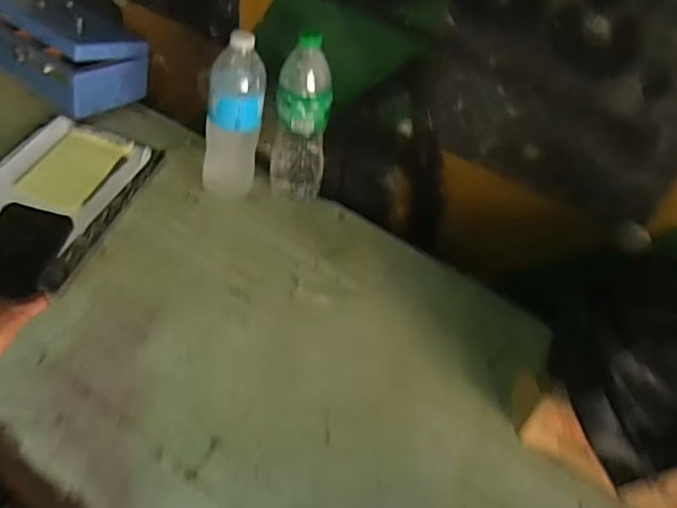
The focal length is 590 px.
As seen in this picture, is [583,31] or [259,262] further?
[259,262]

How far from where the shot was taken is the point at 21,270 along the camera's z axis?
589 millimetres

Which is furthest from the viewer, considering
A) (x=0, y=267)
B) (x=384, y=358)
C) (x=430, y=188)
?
(x=430, y=188)

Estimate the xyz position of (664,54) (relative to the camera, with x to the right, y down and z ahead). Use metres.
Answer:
(0.315, -0.193, 0.597)

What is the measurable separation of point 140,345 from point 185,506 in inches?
8.15

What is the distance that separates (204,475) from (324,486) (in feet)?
0.446

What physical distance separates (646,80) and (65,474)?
74.8 cm

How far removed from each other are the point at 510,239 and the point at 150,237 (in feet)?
1.656

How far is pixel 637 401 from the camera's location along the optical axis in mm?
594

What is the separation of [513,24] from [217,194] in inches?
18.86

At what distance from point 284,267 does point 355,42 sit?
1.055ft

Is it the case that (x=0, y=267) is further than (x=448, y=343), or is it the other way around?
(x=448, y=343)

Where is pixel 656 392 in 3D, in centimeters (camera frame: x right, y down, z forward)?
(30.6, 13.3, 59.4)

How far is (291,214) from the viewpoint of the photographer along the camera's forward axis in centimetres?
90.5

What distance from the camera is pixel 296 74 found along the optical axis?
0.795 metres

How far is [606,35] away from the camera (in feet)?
2.019

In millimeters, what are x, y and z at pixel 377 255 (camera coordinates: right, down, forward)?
(58, 2, 886)

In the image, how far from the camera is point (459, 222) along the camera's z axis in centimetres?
87.2

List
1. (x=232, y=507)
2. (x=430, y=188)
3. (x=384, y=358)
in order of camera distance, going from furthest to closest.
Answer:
1. (x=430, y=188)
2. (x=384, y=358)
3. (x=232, y=507)

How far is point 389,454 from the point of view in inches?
27.61

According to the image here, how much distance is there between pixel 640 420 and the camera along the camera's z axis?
0.592 m

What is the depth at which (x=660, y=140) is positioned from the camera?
2.131ft
